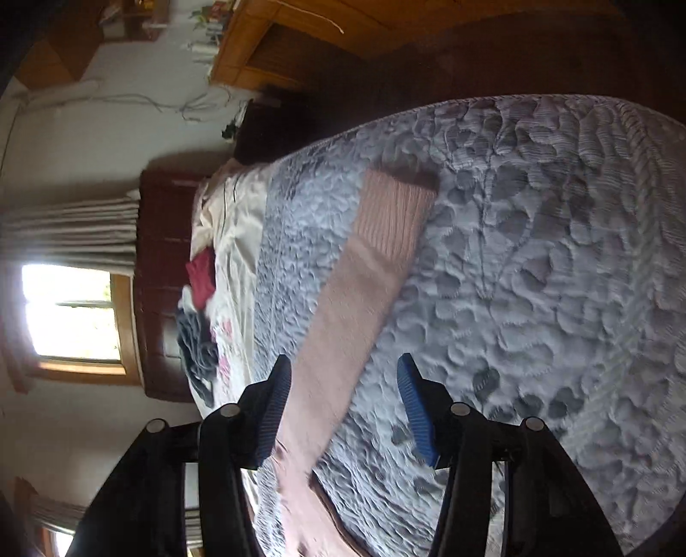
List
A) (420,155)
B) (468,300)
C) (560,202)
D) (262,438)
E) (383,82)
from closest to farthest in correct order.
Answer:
1. (262,438)
2. (560,202)
3. (468,300)
4. (420,155)
5. (383,82)

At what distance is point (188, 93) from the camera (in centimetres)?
126.9

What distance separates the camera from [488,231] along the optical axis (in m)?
0.16

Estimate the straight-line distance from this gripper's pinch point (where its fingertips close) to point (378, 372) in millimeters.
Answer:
141

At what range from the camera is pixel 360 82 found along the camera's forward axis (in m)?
1.15

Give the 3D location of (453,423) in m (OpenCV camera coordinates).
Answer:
(0.034, 0.041, 0.069)

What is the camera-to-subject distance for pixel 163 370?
170.7cm

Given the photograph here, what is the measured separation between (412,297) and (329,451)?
28.2 centimetres

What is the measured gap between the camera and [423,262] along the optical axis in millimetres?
211

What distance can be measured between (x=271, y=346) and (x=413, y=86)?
1.15 meters

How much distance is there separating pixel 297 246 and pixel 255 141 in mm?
1380

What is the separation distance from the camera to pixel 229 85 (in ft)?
4.40

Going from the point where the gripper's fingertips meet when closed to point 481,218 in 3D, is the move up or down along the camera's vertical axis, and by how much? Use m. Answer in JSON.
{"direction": "up", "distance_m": 0.088}

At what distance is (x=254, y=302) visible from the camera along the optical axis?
64.7 cm

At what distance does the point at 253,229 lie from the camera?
678 millimetres

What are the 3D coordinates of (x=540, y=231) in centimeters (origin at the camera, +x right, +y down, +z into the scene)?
(11.9, -3.7, 12.4)

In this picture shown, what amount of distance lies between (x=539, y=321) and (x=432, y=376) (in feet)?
0.33

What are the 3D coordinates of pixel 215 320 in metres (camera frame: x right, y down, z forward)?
(-0.623, 0.140, 1.170)

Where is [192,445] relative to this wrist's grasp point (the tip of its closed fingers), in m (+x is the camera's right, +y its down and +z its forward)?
(-0.048, 0.011, -0.068)

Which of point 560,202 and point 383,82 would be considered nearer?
point 560,202

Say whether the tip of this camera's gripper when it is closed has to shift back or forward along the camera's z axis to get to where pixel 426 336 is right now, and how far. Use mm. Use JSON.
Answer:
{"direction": "forward", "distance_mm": 76}

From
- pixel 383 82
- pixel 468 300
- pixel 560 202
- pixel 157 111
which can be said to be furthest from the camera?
pixel 157 111

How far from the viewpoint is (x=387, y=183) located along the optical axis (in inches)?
9.61

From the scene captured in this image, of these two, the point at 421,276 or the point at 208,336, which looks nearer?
the point at 421,276

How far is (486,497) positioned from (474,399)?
0.464 feet

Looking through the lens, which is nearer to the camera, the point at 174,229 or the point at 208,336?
the point at 208,336

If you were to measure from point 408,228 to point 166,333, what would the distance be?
6.653 ft
